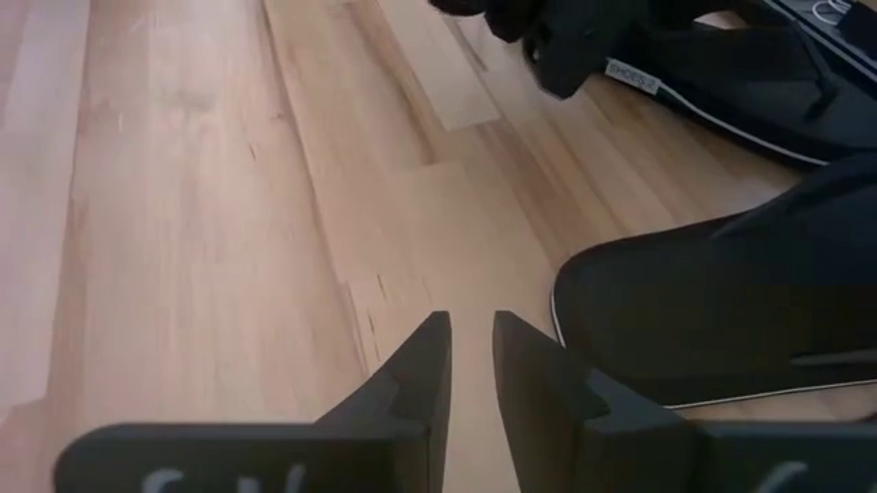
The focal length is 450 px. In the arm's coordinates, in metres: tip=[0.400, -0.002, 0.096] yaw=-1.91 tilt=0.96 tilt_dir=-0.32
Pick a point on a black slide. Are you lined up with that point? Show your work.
Black slide: pixel (717, 310)
Going straight down, the gripper lands at: (468, 426)
Offset right in the image ≈ 0.119 m
Offset up in the image ≈ 0.048 m
Image right, in the arm's axes = (cos(yaw), sin(yaw)) = (cos(-1.91), sin(-1.91)) = (-0.333, -0.943)
Image up, in the arm's axes = (-sin(yaw), cos(yaw)) = (0.943, -0.333)
Move = offset right × image right + offset up × image up = 0.119 × (-0.333, -0.943) + 0.048 × (0.943, -0.333) = (0.006, -0.128) m
Goal = tip + move = (0.400, -0.002) + (0.006, -0.128) = (0.406, -0.130) m
Distance to move = √(0.006² + (-0.128)²) = 0.128 m
Lined up (within 0.02 m)? 0.128 ≥ 0.02, so no
